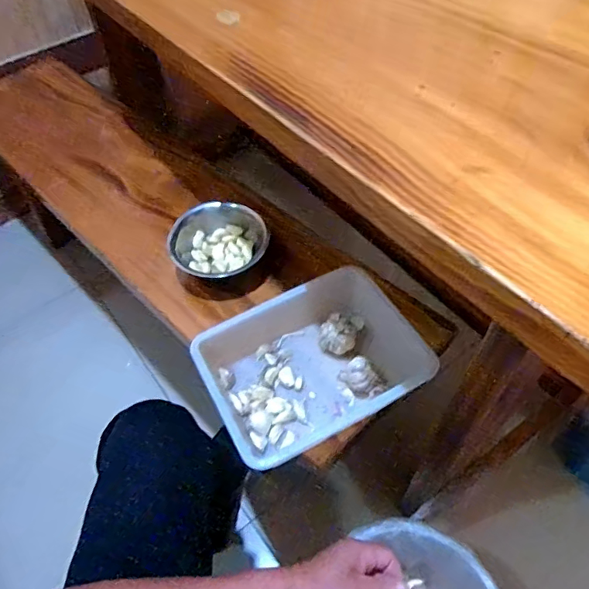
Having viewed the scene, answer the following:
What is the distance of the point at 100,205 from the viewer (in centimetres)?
91.4

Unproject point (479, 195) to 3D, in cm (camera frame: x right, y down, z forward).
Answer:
(15.1, -8.1, 40.8)

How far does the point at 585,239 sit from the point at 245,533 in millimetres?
831

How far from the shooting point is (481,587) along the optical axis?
2.094 ft

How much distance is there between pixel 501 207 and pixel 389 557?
356mm

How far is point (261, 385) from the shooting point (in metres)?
0.663

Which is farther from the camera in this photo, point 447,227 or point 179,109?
point 179,109

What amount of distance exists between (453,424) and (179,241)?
55.4 centimetres

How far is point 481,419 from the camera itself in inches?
31.90

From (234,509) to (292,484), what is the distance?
0.125 metres

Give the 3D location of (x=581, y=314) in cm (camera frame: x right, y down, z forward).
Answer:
(19.1, 1.4, 33.1)

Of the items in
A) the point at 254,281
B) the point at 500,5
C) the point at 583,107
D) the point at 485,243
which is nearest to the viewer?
the point at 485,243

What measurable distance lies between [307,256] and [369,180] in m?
0.375

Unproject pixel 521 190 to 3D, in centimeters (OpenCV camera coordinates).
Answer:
(18.5, -8.5, 40.8)

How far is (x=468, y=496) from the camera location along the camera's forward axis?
95.7 centimetres

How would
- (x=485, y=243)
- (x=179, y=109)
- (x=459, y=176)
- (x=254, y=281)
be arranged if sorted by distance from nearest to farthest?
(x=485, y=243), (x=459, y=176), (x=254, y=281), (x=179, y=109)

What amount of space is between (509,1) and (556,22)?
0.066m

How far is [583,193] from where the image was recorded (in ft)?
1.312

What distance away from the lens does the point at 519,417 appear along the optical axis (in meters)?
0.822

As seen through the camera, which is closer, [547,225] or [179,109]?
[547,225]

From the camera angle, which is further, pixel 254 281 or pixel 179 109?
pixel 179 109

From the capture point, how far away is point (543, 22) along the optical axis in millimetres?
587

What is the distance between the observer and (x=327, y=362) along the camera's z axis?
691 mm
